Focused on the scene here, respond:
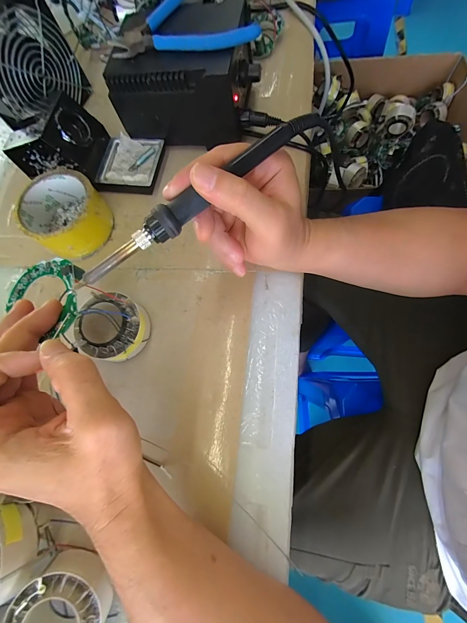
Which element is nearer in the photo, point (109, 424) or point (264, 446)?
point (109, 424)

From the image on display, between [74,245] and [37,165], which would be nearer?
[74,245]

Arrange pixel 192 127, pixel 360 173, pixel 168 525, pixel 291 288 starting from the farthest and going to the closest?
pixel 360 173
pixel 192 127
pixel 291 288
pixel 168 525

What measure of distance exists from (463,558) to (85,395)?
1.150 ft

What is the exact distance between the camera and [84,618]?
201 mm

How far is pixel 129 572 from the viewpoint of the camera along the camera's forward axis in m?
0.161

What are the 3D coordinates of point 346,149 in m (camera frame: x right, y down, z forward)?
(0.317, -0.451, 0.784)

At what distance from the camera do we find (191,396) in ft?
0.880

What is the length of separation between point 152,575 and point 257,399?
143mm

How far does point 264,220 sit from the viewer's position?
19.0 centimetres

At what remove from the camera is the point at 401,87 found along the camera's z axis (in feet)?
2.841

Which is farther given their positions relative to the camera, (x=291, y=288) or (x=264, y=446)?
(x=291, y=288)

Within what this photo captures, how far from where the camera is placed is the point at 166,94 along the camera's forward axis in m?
0.290

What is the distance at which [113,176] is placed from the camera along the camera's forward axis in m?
0.332

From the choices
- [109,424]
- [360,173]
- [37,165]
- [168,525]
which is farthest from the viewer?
[360,173]

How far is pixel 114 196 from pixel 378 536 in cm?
53.6

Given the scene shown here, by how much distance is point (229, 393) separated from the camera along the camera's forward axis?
267 mm

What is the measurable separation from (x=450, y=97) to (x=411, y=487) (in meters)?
1.005

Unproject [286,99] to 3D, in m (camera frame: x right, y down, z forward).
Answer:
(0.067, -0.270, 0.357)

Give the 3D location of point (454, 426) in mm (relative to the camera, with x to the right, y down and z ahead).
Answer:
(250, 129, 317)

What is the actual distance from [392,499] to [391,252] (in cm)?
31.2

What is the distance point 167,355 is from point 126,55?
1.006 feet

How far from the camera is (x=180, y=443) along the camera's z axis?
0.259 m
